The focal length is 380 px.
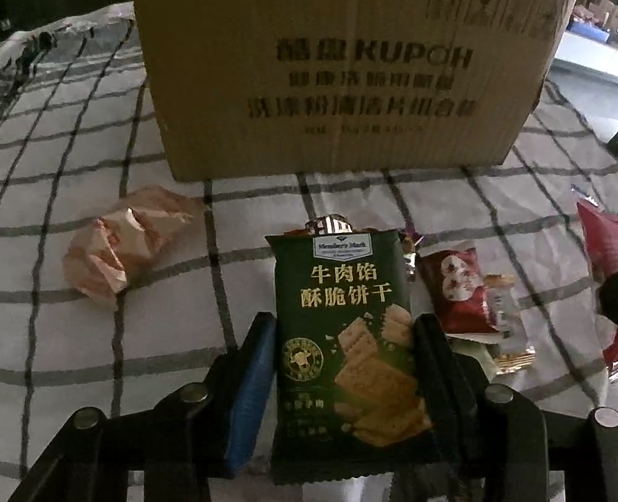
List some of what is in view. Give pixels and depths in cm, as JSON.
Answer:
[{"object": "green biscuit packet", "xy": [347, 345], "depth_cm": 11.5}, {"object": "crumpled orange wrapper", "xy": [123, 249], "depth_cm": 16.7}, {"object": "open cardboard box", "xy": [344, 56], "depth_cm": 16.4}, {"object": "small red packet", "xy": [458, 298], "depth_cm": 16.8}]

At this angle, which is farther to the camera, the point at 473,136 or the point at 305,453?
the point at 473,136

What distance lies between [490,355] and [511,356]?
0.039 ft

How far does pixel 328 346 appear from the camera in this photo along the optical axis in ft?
0.378

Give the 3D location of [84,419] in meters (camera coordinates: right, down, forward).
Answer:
(-0.053, 0.039, 0.070)

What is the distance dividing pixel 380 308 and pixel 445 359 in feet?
0.096

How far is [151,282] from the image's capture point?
18.9cm

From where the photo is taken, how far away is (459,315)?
0.165m

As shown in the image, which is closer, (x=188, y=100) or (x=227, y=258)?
(x=188, y=100)

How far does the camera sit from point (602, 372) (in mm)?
156

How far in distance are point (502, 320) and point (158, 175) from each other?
22.4cm

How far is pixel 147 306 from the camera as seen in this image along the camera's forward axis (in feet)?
0.596

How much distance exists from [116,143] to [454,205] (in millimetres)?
248

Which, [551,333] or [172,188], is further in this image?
[172,188]

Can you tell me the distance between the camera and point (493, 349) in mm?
164

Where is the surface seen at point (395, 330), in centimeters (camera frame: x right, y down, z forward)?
(2.7, 2.5, 11.5)

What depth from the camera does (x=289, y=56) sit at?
163mm

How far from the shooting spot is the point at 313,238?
0.134m
